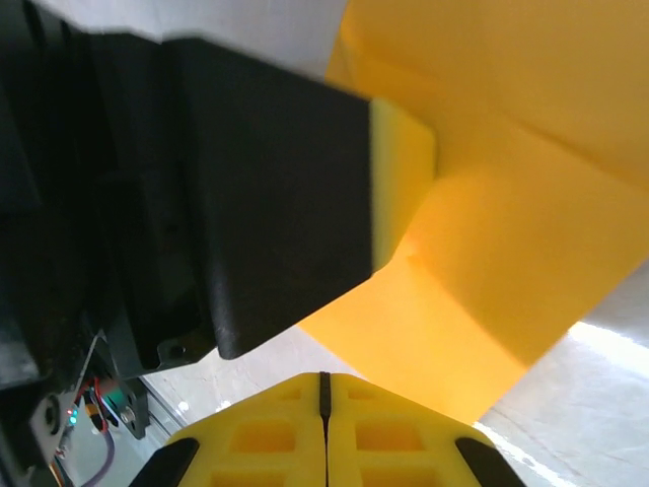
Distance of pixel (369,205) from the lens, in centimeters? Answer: 8.0
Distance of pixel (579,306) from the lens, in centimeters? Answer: 9.8
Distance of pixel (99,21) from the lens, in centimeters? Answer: 19.2
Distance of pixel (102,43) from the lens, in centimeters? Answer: 6.0
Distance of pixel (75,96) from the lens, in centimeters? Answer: 6.2
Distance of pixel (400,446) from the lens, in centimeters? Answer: 7.0
